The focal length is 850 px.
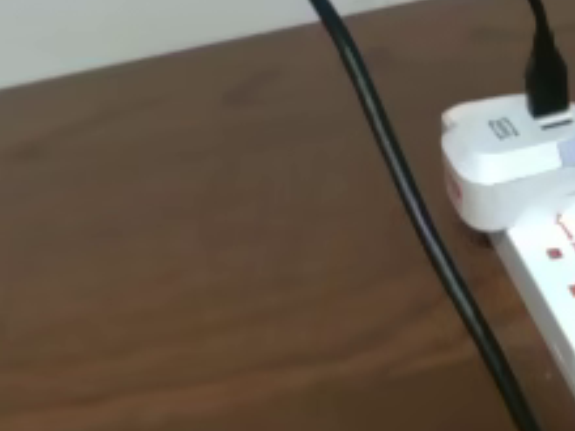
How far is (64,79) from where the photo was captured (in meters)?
0.61

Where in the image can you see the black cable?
[419,210]

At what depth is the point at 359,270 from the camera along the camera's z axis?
1.234ft

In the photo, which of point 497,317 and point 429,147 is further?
point 429,147

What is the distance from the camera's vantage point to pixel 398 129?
0.47 meters

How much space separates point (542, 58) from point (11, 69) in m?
0.42

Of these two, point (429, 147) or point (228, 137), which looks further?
point (228, 137)

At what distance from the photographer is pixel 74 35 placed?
1.991 feet

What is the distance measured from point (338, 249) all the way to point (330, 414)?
0.313 feet

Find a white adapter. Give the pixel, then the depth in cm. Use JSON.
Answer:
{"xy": [518, 152], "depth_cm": 33.0}

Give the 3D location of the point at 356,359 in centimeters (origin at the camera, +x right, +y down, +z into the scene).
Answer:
(2.8, 5.5, 33.4)

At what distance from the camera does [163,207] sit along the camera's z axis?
0.45 m

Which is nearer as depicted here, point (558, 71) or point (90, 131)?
point (558, 71)

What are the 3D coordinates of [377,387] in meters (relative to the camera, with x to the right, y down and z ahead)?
(0.034, 0.063, 0.319)

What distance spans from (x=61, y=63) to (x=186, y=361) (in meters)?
0.34

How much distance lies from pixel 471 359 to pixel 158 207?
0.20 metres

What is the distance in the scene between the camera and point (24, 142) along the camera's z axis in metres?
0.54

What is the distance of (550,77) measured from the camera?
32.9 centimetres

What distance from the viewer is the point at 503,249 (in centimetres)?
34.9
